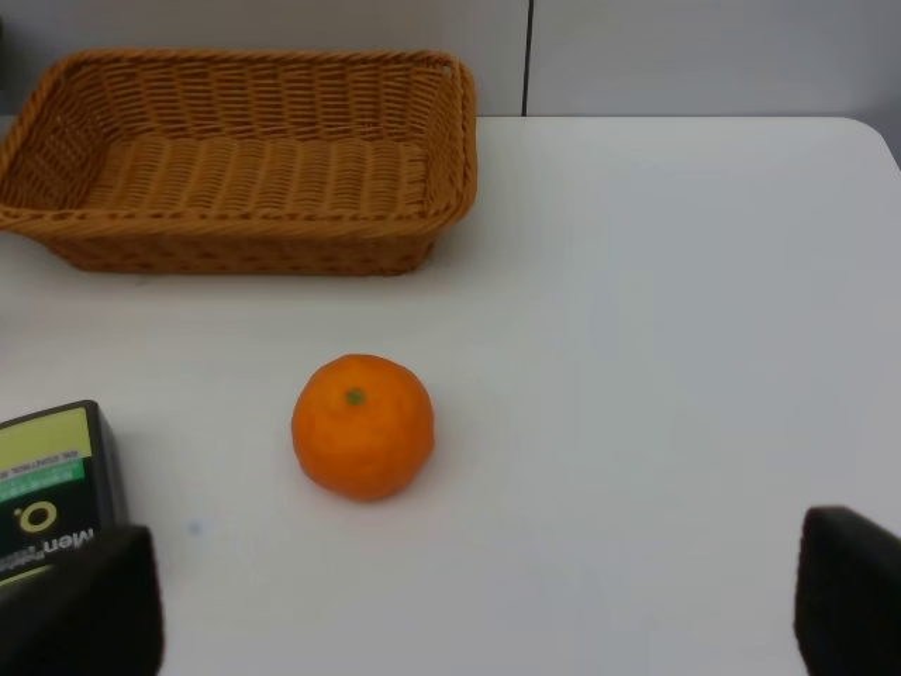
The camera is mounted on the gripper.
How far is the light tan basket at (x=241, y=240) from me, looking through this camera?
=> approximately 50.9 cm
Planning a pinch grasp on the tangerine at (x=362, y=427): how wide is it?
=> approximately 7.1 cm
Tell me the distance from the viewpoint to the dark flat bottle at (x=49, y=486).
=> approximately 40.4 cm
